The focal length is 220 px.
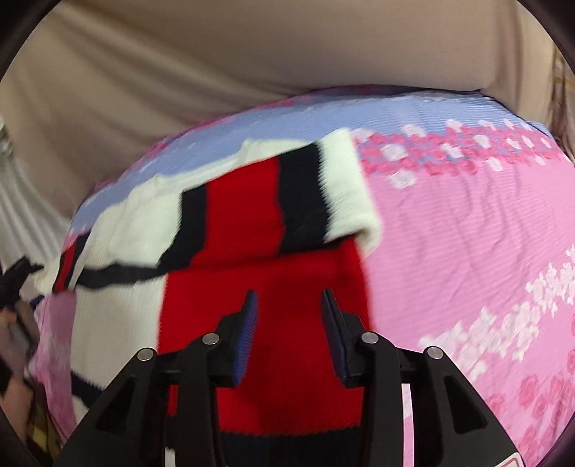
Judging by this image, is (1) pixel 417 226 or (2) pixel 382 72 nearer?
(1) pixel 417 226

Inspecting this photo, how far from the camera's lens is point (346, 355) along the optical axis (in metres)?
0.071

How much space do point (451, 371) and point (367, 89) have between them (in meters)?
0.539

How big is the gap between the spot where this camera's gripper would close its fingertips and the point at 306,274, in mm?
69

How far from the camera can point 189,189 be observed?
11.59 inches

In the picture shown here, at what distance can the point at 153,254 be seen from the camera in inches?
10.13

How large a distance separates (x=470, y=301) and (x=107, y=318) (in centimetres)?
42.7

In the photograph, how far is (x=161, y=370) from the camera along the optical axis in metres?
0.062

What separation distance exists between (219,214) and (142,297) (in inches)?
5.71

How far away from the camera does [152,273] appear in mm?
242

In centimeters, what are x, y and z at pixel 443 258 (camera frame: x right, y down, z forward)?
(15.1, 1.7, 17.8)

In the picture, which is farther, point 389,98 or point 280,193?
point 389,98

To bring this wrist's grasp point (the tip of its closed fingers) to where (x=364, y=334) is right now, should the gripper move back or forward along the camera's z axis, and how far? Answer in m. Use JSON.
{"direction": "back", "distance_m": 0.053}

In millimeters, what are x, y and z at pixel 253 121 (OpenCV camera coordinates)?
(-74, -251, 413)

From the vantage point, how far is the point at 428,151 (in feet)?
0.849

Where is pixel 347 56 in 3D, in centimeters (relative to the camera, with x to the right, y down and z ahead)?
(10.8, -33.9, 29.1)

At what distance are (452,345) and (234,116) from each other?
0.594m

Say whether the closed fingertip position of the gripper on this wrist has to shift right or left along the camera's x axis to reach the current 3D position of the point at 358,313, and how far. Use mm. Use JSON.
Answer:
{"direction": "right", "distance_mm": 55}

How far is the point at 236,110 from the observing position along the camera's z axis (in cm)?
47.4

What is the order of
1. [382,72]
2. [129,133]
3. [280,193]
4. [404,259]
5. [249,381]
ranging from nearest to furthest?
1. [249,381]
2. [404,259]
3. [280,193]
4. [382,72]
5. [129,133]

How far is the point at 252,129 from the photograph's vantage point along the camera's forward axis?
1.262 ft

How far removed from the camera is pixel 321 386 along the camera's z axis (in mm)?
142

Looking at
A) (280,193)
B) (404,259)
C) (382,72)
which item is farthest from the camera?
(382,72)

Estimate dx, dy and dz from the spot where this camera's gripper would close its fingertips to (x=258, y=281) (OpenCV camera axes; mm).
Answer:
(-29, 1, 75)

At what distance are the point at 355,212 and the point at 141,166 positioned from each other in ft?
1.796

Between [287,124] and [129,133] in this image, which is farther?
[129,133]

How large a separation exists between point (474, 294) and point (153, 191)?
0.484 m
